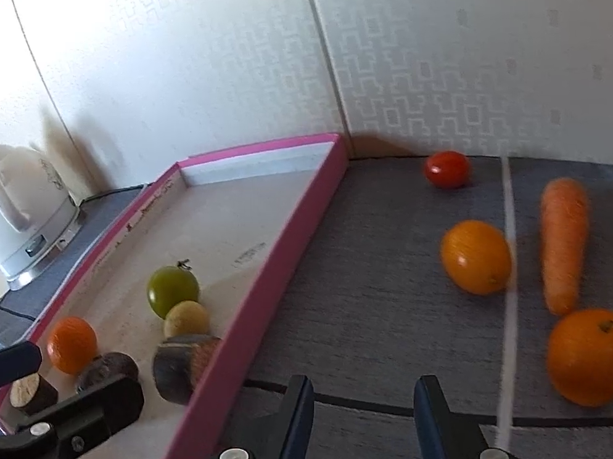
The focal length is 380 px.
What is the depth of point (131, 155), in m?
0.37
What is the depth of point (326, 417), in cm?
15.5
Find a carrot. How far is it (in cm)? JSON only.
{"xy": [564, 203], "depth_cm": 18.1}
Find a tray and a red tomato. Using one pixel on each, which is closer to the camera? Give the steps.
Tray: at (242, 212), depth ~ 29.0 cm
Red tomato: at (448, 170), depth ~ 23.9 cm
Comparison: 23.9 < 29.0
Closer to the camera: red tomato
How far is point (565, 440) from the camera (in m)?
0.12
